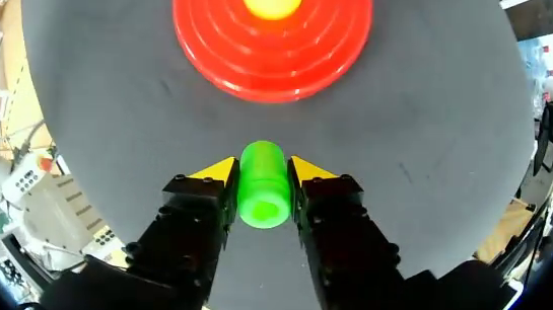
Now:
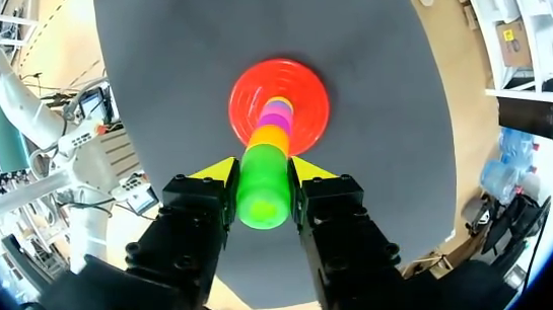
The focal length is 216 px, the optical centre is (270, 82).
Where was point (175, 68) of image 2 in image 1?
[92, 15]
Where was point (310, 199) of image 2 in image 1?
on the gripper
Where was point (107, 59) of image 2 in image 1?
[29, 56]
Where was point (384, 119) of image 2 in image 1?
out of view
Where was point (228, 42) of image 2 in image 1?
out of view
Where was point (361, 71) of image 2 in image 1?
out of view
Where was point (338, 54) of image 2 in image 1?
out of view
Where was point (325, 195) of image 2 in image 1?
on the gripper
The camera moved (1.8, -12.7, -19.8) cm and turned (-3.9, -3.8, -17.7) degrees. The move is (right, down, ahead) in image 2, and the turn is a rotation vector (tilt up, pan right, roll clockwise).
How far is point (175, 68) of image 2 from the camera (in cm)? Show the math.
Same point in image 1: (92, 15)
Lens distortion: too large to triangulate
Estimated depth ≈ 38.7 cm
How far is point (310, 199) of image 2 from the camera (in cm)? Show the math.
Same point in image 1: it moves with the camera, so can't triangulate
Estimated depth ≈ 8.8 cm
